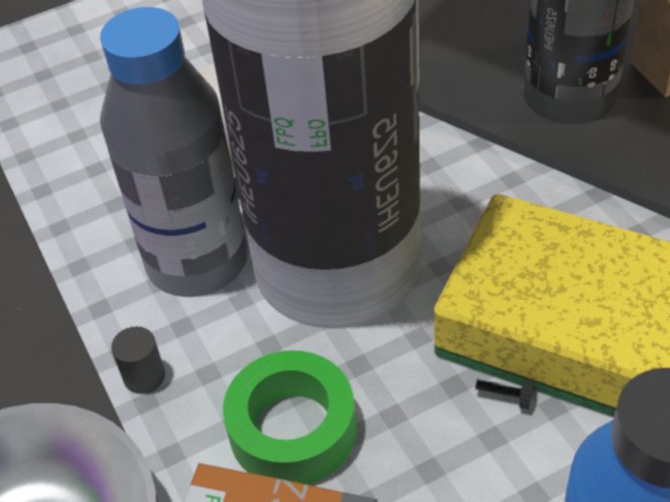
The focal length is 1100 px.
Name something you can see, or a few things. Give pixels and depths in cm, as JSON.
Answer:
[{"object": "sponge", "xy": [584, 304], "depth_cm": 43.6}, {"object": "bottle", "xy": [170, 156], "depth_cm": 42.7}, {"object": "bolt", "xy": [508, 390], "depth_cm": 44.1}]

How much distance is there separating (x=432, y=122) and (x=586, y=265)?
140 millimetres

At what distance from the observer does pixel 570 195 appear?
1.698 ft

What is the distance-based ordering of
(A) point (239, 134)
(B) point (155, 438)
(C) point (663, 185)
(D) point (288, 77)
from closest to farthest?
(D) point (288, 77) → (A) point (239, 134) → (B) point (155, 438) → (C) point (663, 185)

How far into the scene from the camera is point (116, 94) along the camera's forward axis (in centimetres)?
41.9

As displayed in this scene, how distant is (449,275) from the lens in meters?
0.491

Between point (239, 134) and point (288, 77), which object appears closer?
point (288, 77)

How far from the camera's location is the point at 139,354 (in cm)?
44.5

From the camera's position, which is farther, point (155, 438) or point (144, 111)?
point (155, 438)

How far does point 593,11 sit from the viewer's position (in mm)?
488

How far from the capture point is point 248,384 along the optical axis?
1.433ft

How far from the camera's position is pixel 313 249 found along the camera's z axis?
437 mm

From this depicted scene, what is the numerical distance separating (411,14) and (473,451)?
0.562 ft

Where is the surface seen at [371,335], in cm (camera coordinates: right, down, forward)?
(1.6, 3.6, 47.2)

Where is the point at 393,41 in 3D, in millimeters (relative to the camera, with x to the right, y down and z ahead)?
(20, -71, 374)

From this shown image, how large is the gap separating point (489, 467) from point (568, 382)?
0.151 ft

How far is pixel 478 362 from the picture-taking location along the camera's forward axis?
0.453 m

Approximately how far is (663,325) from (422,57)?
21.7cm
